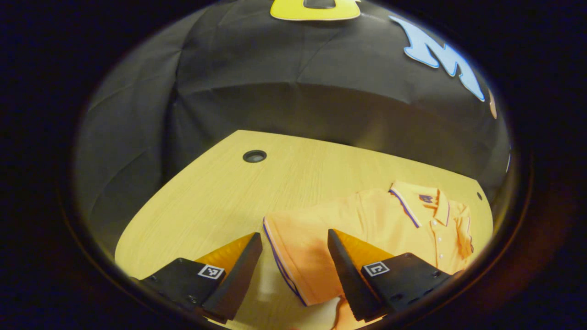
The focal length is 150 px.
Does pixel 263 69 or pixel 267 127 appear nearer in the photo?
pixel 263 69

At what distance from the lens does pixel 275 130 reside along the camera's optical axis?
464 mm

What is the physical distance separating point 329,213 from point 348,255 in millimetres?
116

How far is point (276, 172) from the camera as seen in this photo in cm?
28.5

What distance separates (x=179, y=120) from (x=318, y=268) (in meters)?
0.857

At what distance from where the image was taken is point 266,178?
268 millimetres

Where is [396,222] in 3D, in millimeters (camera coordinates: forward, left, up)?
(182, -172, -101)

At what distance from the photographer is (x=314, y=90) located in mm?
346

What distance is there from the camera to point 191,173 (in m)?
0.253

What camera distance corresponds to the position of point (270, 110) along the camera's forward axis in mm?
424

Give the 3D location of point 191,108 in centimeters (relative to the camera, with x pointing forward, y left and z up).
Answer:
(49.7, 45.9, 31.0)

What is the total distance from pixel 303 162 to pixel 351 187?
12.2cm

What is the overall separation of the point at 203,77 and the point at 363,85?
57.4 cm

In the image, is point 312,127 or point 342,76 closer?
point 342,76

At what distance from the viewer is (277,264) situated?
0.138 m

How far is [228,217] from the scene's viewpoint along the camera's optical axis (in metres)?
0.184

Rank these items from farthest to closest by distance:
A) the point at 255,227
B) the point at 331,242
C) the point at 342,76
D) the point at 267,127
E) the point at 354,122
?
the point at 267,127
the point at 354,122
the point at 342,76
the point at 255,227
the point at 331,242

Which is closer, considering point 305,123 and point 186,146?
point 305,123

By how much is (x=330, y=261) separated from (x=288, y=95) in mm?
441

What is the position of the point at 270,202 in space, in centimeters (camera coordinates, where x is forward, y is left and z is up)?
(21.8, 3.4, -5.9)

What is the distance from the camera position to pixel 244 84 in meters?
0.384

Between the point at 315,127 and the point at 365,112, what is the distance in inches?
6.08

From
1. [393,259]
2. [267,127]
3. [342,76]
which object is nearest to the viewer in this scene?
[393,259]
